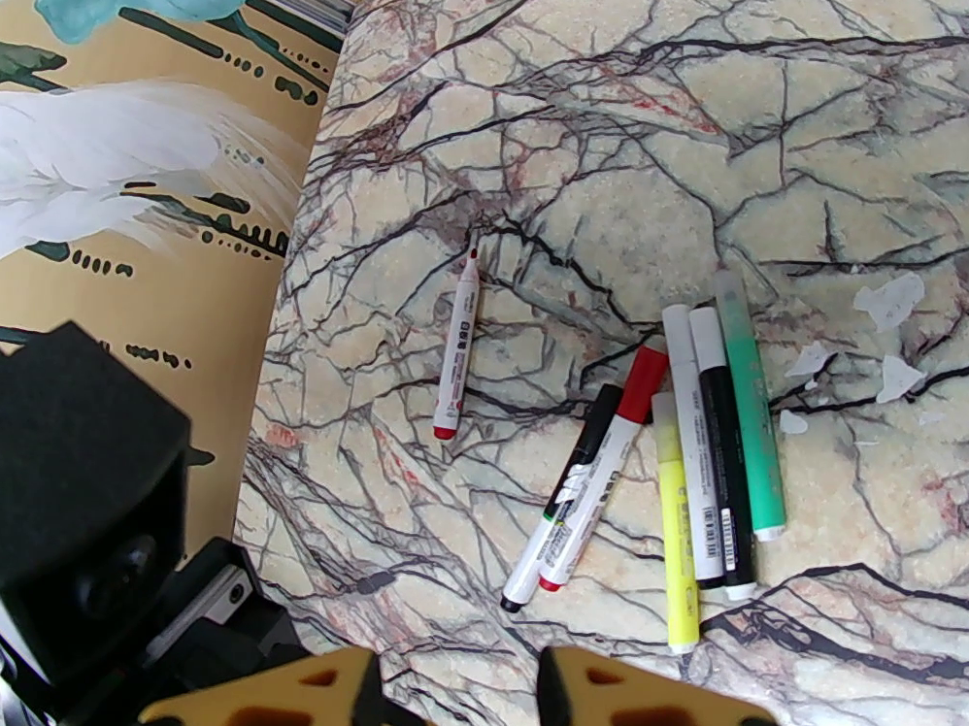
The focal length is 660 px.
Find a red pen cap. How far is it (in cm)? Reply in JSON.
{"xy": [649, 365], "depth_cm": 32.5}
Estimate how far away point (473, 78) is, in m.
0.522
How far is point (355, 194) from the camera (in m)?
0.608
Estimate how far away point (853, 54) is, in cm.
28.1
